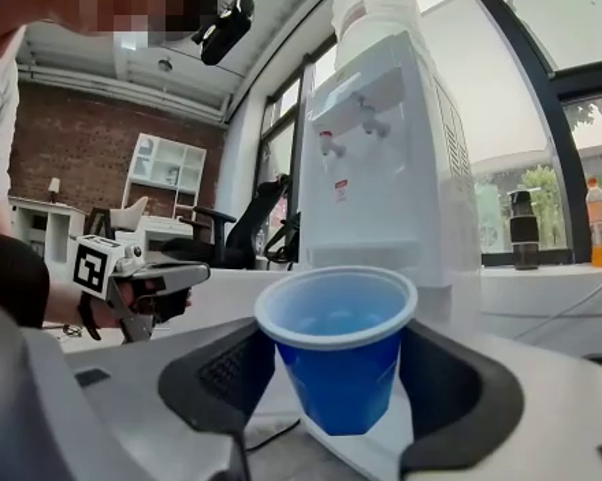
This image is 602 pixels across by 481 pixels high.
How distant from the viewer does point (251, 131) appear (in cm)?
240.3

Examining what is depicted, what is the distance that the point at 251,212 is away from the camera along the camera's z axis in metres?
1.604

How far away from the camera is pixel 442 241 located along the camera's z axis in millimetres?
199

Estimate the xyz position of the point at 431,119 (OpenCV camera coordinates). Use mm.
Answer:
(170, -159, 208)

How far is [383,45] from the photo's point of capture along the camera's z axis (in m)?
0.256

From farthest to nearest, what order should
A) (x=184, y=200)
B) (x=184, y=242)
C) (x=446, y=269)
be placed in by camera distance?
(x=184, y=200), (x=184, y=242), (x=446, y=269)

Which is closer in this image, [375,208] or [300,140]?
[375,208]

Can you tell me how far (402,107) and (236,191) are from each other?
231.7 centimetres

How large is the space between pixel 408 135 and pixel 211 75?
3414 mm

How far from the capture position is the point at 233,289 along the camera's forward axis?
0.424 meters

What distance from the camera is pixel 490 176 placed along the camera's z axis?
585 mm

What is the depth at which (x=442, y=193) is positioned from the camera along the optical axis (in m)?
0.203

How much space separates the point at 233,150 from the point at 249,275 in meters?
2.593

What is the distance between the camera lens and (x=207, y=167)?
3084mm

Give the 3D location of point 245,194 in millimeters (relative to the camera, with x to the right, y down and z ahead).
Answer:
(-661, -526, 2397)

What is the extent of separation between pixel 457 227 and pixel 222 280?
1.398 ft

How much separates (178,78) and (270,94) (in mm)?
1500

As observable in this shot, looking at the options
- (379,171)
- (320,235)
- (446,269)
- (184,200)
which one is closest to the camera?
(446,269)

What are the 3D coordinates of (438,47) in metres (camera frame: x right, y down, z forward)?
(0.716, -1.060, 0.670)

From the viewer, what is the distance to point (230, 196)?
2368 mm

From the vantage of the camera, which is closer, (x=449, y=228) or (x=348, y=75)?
(x=449, y=228)

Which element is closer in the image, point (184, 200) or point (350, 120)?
point (350, 120)

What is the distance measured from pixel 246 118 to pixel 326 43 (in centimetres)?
132.0
